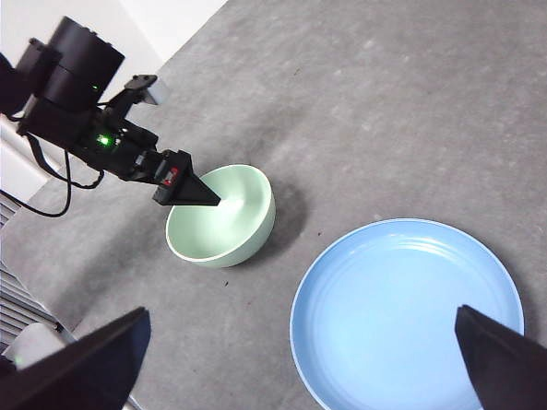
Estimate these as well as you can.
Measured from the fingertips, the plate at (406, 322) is 10.9 in away.
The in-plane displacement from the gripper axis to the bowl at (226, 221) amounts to 3.8 in left and 4.8 in down.
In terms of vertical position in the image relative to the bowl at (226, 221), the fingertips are further down.
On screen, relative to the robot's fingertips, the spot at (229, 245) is higher.
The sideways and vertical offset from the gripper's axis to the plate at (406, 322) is 3.7 in right and 5.9 in down.
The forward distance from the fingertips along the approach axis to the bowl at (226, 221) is 15.2 in.
